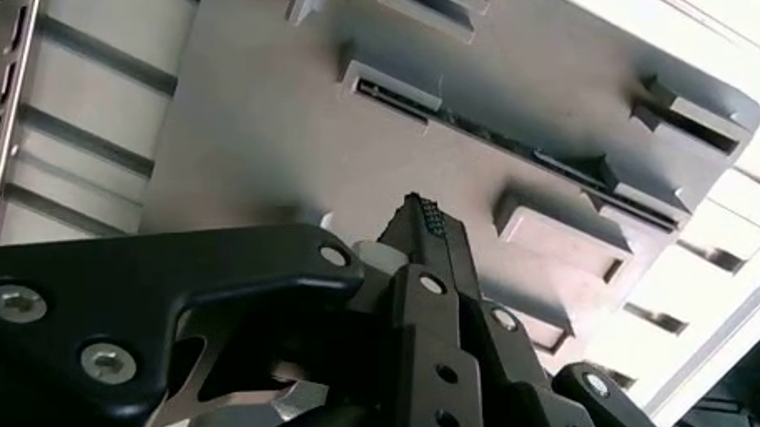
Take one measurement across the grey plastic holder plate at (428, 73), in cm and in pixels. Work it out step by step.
Real size ≈ 20.7 cm
Edge pixels: (188, 43), (690, 208)
Apparent size = √((690 − 188)² + (208 − 43)²) = 528 px
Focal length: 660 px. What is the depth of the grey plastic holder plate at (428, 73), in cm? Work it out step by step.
Distance = focal length × real size / apparent size = 660 × 20.7 / 528 = 25.9 cm
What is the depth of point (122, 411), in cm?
7.1
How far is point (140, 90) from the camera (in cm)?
26.9
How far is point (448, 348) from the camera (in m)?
0.102
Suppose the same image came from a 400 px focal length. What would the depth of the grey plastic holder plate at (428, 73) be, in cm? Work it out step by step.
Distance = focal length × real size / apparent size = 400 × 20.7 / 528 = 15.7 cm
